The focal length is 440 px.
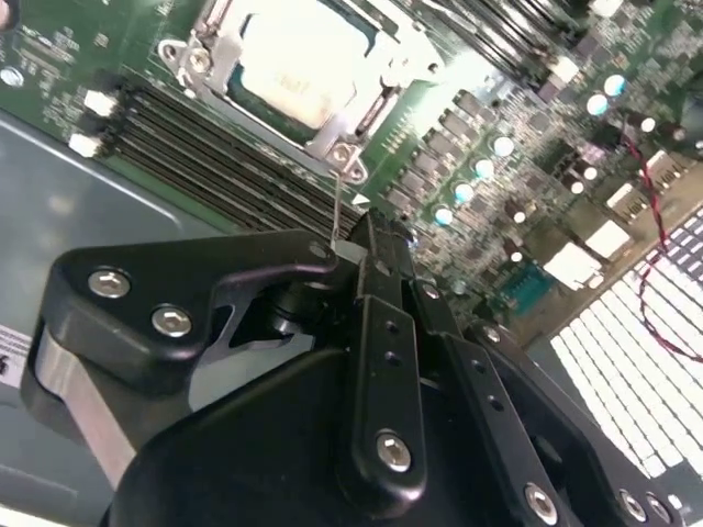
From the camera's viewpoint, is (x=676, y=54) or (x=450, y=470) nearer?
(x=450, y=470)

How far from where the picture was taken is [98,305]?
0.065 meters

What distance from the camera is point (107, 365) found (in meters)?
0.067

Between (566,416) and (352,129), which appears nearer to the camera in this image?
(566,416)

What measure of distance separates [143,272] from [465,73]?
159mm

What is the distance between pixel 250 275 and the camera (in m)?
0.091

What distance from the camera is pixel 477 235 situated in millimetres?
222

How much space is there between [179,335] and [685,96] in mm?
227

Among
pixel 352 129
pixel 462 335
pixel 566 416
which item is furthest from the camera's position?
pixel 352 129

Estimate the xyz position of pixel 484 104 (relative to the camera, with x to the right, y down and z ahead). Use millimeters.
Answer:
(59, -68, 189)

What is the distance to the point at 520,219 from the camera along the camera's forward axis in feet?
0.671

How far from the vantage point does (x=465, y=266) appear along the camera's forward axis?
0.756 ft

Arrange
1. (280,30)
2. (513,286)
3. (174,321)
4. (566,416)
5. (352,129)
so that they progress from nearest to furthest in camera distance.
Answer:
(174,321), (566,416), (280,30), (352,129), (513,286)

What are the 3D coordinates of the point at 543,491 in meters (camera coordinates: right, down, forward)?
(0.030, 0.035, 0.066)

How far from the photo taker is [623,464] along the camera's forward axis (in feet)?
0.285

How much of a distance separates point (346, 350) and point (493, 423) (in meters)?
0.031

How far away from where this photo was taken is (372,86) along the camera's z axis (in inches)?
7.09

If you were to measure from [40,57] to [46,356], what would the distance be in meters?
0.168

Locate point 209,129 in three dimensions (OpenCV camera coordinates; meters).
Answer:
(-0.062, -0.059, 0.193)

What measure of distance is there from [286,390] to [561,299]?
181 millimetres

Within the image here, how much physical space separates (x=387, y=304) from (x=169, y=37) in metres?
0.151

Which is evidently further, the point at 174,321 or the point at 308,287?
the point at 308,287

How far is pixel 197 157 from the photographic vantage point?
199 millimetres
